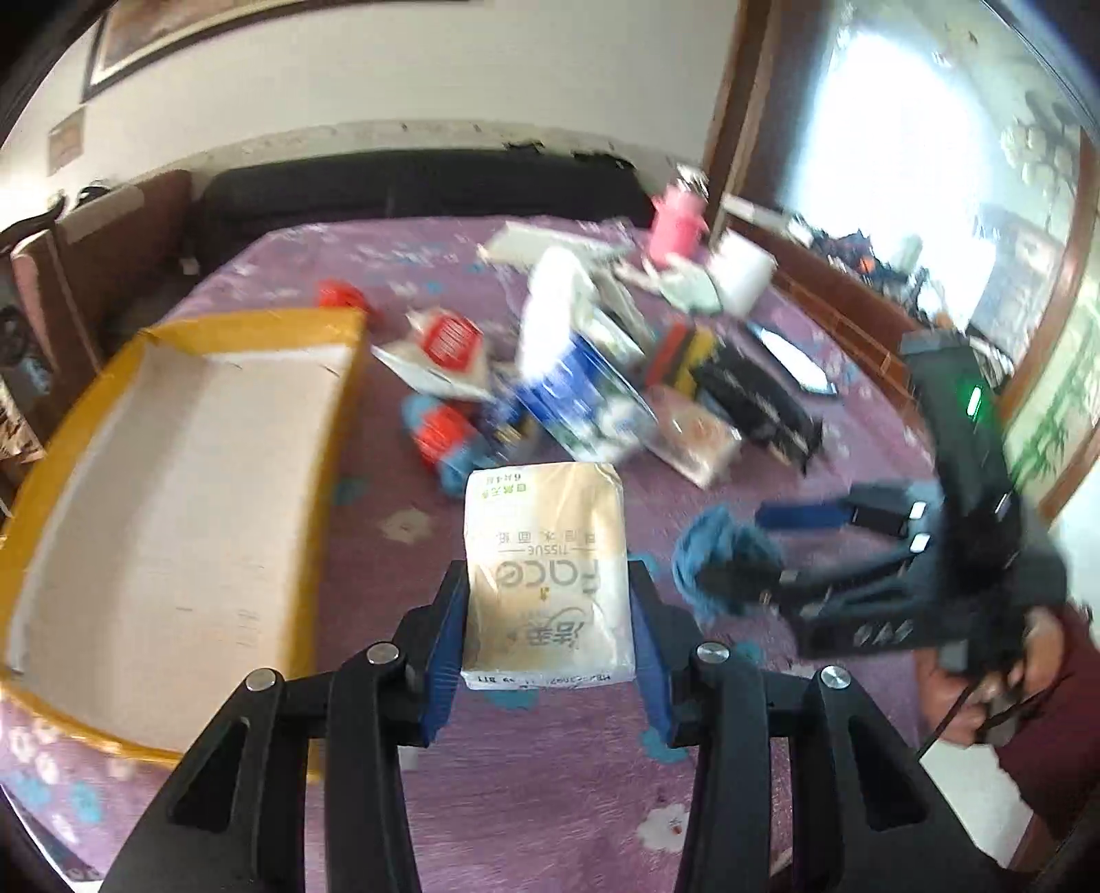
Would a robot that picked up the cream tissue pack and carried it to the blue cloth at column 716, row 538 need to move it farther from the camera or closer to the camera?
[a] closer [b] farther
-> [b] farther
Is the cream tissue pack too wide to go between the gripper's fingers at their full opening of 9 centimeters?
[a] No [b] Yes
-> [a] No
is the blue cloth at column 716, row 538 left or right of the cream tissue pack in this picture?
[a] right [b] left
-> [a] right
